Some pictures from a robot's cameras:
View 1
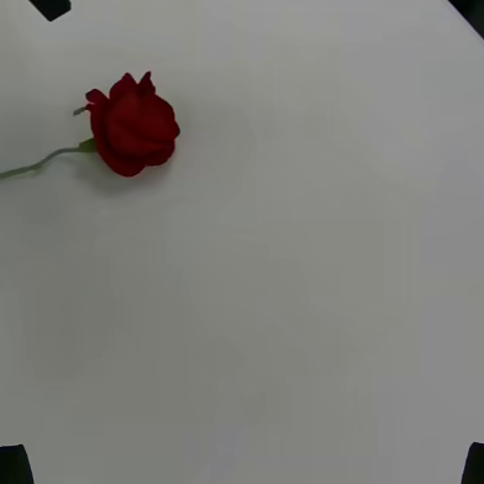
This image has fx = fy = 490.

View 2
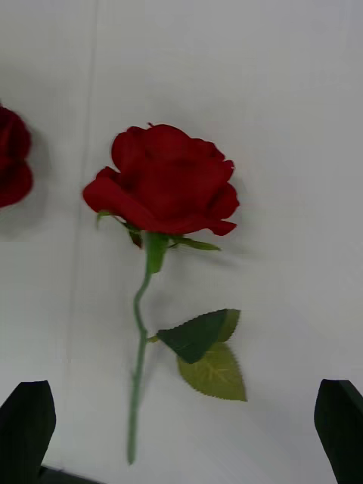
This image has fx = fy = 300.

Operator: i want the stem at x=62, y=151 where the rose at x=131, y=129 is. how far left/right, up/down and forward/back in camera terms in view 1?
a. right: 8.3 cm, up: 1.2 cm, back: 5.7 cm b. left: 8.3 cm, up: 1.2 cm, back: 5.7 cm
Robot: a
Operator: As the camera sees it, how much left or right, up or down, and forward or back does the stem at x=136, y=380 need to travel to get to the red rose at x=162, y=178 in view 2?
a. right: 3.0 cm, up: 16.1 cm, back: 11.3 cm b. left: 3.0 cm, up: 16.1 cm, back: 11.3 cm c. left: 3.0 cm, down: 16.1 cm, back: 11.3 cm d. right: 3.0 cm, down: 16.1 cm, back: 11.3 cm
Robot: a
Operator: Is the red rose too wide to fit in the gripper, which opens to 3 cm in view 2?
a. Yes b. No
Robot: a
